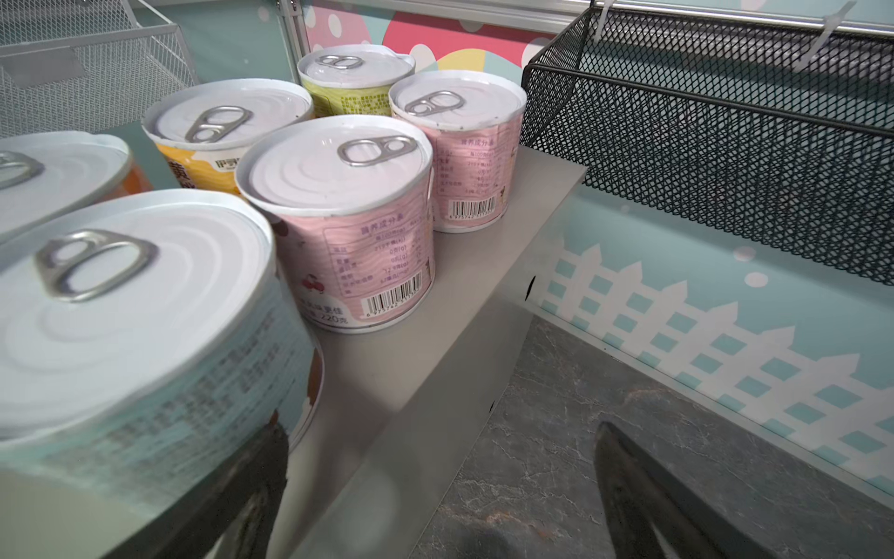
My fingers need to get to the silver pull-tab lid at (x=110, y=239). Left or right, up or down, forward or back, by how much each (m)? Return JSON. Use signs: + is right and down and forward.
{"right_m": -0.09, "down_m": -0.05, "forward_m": 0.02}
Distance from the end of the fingers to the can lid at (x=333, y=166), please. Answer in m. Return JSON.
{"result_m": 0.10}
